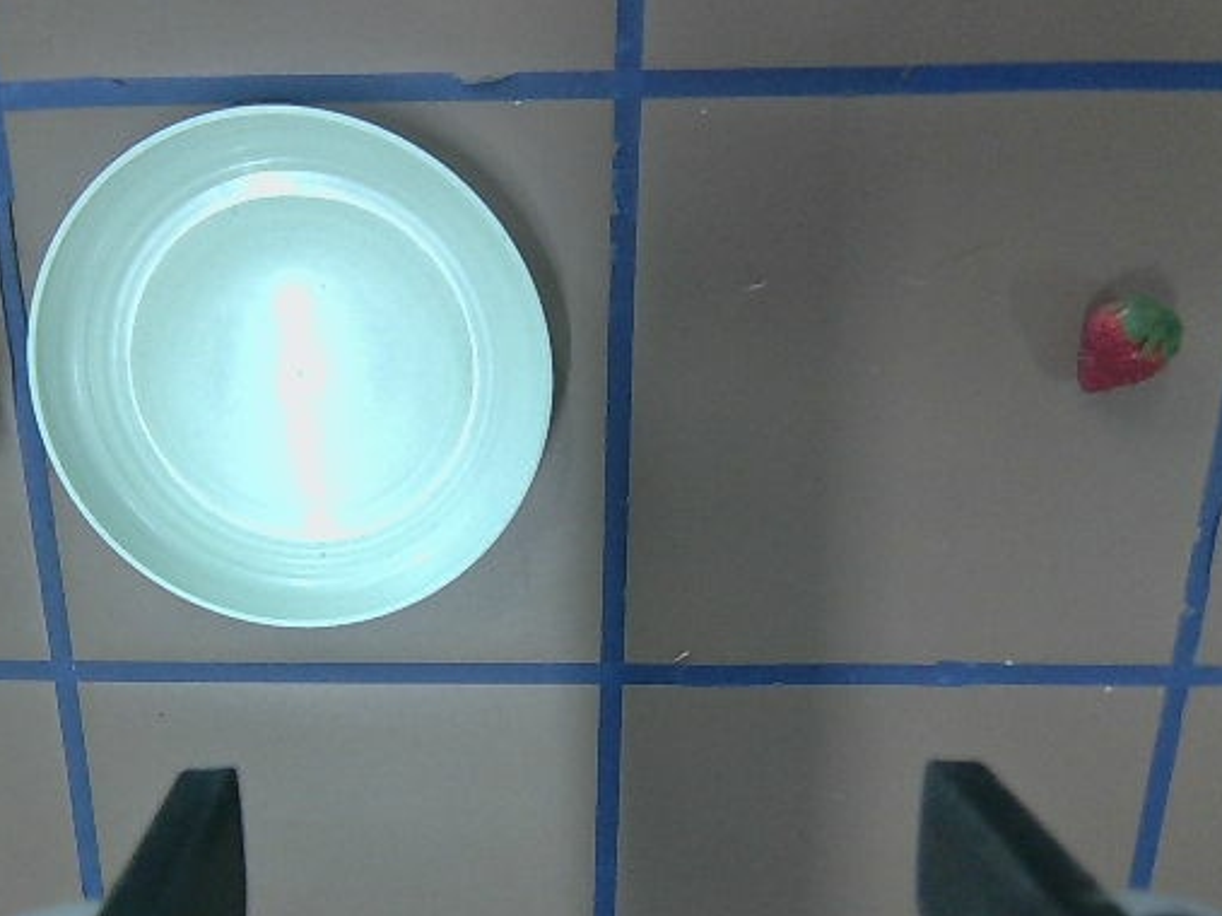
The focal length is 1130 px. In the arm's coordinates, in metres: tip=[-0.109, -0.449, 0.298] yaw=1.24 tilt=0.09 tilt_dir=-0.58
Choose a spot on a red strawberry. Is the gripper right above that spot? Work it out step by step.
Red strawberry: pixel (1131, 341)
Going straight down, the gripper lands at: (561, 392)
Error right in the picture ≈ 0.205 m
Error up in the picture ≈ 0.022 m
Picture right, in the arm's axes = (cos(yaw), sin(yaw)) = (cos(1.24), sin(1.24)) = (0.325, 0.946)
Picture up, in the arm's axes = (-sin(yaw), cos(yaw)) = (-0.946, 0.325)
Move = error right * picture right + error up * picture up = 0.205 * (0.325, 0.946) + 0.022 * (-0.946, 0.325) = (0.046, 0.201) m
Goal = tip + move = (-0.109, -0.449) + (0.046, 0.201) = (-0.063, -0.248) m
Length of the move = sqrt(0.046^2 + 0.201^2) = 0.206 m
Lined up (within 0.02 m)? 0.206 >= 0.02, so no
